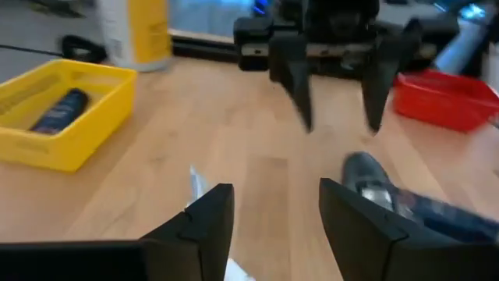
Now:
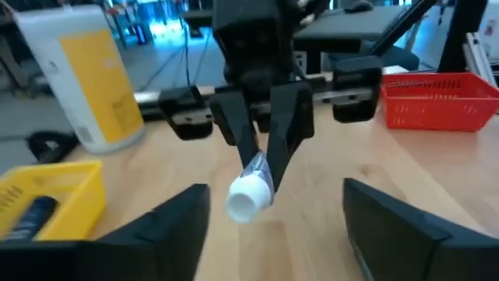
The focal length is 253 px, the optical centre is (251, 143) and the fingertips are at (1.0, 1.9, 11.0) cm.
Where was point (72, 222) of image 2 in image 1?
[102, 117]
